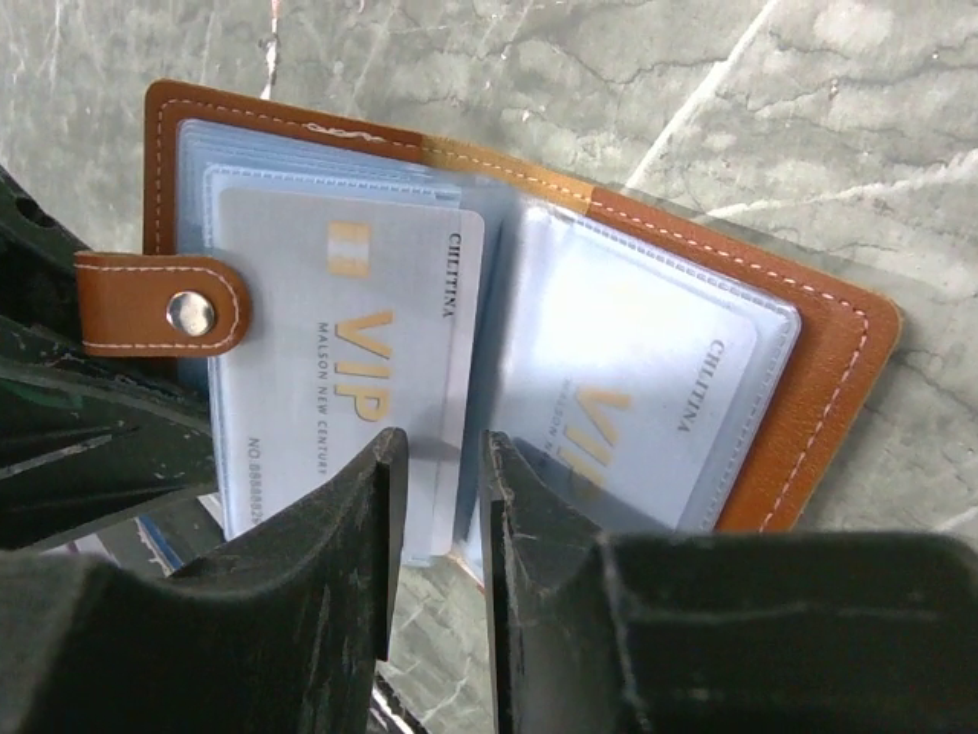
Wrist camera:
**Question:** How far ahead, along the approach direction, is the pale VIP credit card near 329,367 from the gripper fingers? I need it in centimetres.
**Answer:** 1.1

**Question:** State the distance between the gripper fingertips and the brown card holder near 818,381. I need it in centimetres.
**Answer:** 7.7

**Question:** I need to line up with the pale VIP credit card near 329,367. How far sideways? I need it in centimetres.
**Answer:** 2.5 to the left

